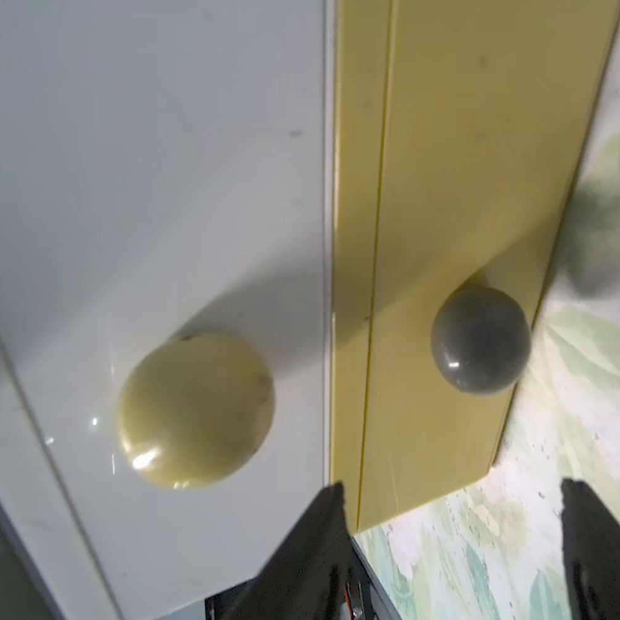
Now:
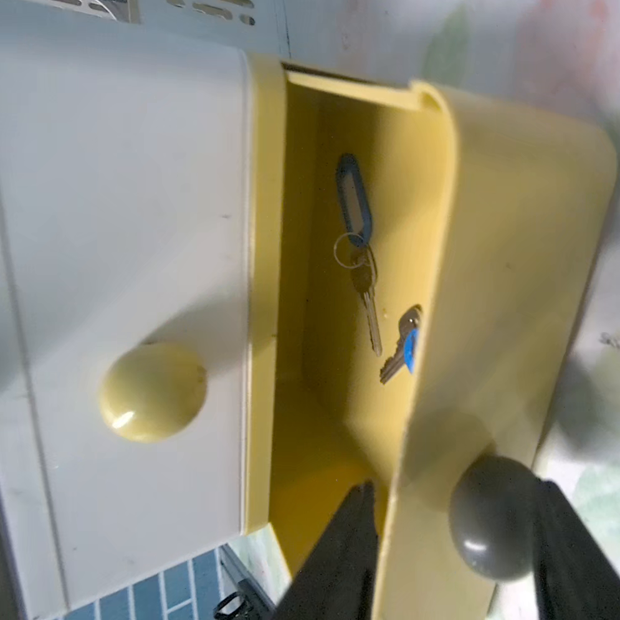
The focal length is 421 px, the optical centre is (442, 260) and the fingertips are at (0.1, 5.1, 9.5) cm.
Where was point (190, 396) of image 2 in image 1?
[247, 425]
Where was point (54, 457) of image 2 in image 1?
[77, 481]
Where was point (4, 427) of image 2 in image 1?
out of view
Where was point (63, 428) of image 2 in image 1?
[82, 448]
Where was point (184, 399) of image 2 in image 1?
[236, 432]
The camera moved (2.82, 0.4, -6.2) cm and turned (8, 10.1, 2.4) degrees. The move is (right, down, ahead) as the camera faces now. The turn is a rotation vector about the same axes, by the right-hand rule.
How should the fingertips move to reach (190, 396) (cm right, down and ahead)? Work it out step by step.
Same point in image 1: (247, 425)
Lens distortion: small
With the camera's turn undone = (247, 425) rotated by (-8, -10.1, -2.4) degrees = (138, 532)
Disparity in y = 532 - 396 = 136 px
Pixels from centre = 532 - 260 = 272 px
Depth = (focal length * move down - pixels from centre * move ahead) / disparity = (421 * 0.4 - 272 * (-6.2)) / 136 = (168.4 - (-1686.4)) / 136 = 1854.8 / 136 = 13.6 cm
Right of the camera ~ -8.1 cm
Down from the camera ~ 4.1 cm
From the fingertips = (right, down, depth) - fingertips = (-8.1, 4.1, 13.6) - (0.1, 5.1, 9.5) = (-8.2, -1.0, 4.1) cm
Is that point where the fingertips would close? no
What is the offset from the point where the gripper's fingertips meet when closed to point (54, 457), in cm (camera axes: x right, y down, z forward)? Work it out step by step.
Same point in image 1: (77, 481)
Lens distortion: small
With the camera's turn undone = (77, 481) rotated by (-8, -10.1, -2.4) degrees = (-117, 646)
Disparity in y = 646 - 457 = 189 px
Pixels from centre = 646 - 260 = 386 px
Depth = (focal length * move down - pixels from centre * move ahead) / disparity = (421 * 0.4 - 386 * (-6.2)) / 189 = (168.4 - (-2393.2)) / 189 = 2561.6 / 189 = 13.6 cm
Right of the camera ~ -12.6 cm
Down from the camera ~ 5.9 cm
From the fingertips = (right, down, depth) - fingertips = (-12.6, 5.9, 13.6) - (0.1, 5.1, 9.5) = (-12.7, 0.8, 4.1) cm
Is that point where the fingertips would close? no
